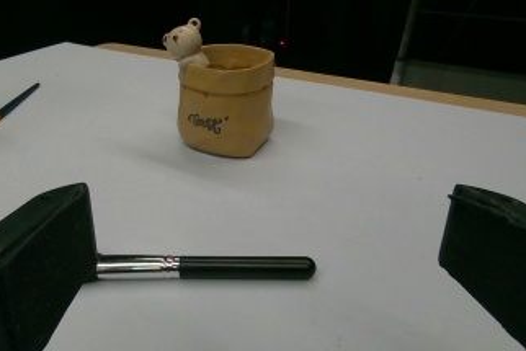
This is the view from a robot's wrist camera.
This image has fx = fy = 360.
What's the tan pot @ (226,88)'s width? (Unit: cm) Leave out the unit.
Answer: 7.3
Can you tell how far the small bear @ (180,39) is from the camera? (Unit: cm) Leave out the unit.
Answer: 26.3
